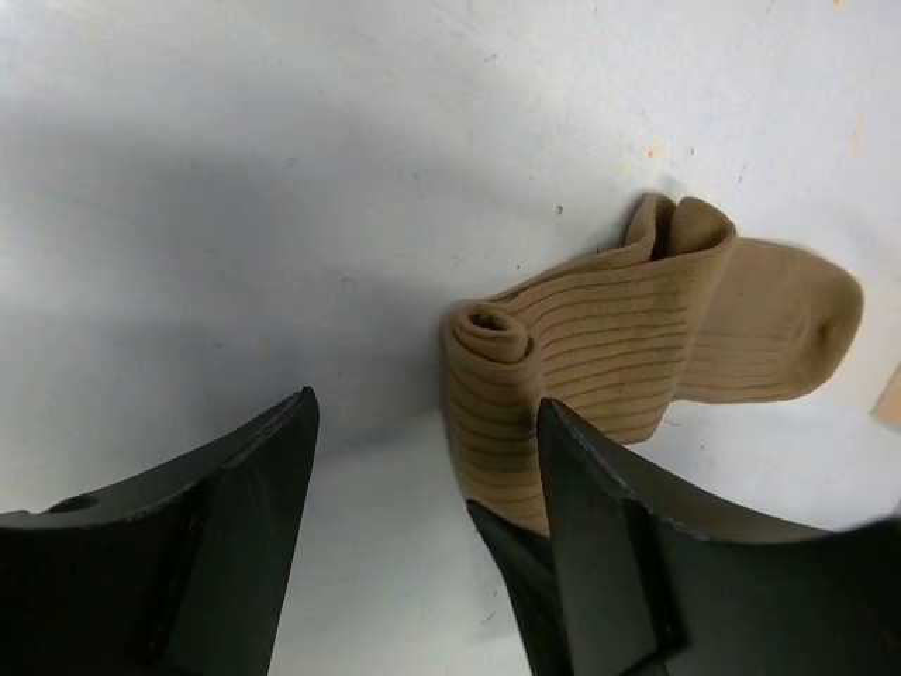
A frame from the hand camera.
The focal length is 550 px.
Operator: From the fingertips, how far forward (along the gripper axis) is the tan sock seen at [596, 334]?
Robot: Roughly 4.4 centimetres
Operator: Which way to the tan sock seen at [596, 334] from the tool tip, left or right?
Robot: Right
